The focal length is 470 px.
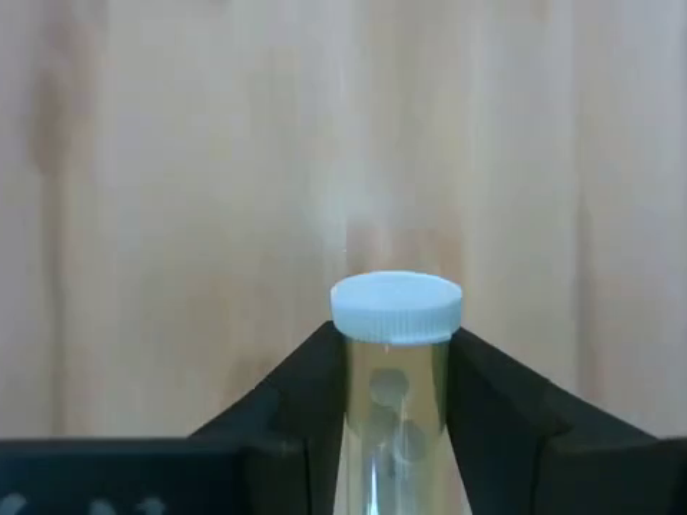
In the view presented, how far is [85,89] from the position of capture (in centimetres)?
16.0

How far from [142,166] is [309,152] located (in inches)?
2.28

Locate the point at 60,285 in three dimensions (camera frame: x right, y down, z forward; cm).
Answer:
(-9.6, 0.9, 15.7)

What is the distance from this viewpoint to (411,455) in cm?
9.1

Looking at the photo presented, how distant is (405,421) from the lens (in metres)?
0.089

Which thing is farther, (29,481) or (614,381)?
(614,381)

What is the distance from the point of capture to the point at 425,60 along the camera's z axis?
0.169 meters

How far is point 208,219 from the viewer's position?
0.161 m

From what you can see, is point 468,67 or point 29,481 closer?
point 29,481

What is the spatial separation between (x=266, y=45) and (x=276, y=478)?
155mm

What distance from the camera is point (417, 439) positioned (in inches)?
3.58

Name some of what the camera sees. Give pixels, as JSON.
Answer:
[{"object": "clear white-capped medicine bottle", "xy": [395, 364]}]

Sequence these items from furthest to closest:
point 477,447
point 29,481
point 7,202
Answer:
1. point 7,202
2. point 477,447
3. point 29,481

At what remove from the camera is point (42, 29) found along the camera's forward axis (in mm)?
159

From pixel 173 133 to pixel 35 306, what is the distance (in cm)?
7.5

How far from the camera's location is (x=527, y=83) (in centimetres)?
17.1

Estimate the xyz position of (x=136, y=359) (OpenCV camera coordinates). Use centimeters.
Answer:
(-7.1, 3.5, 15.8)

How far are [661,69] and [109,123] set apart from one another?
8.08 inches
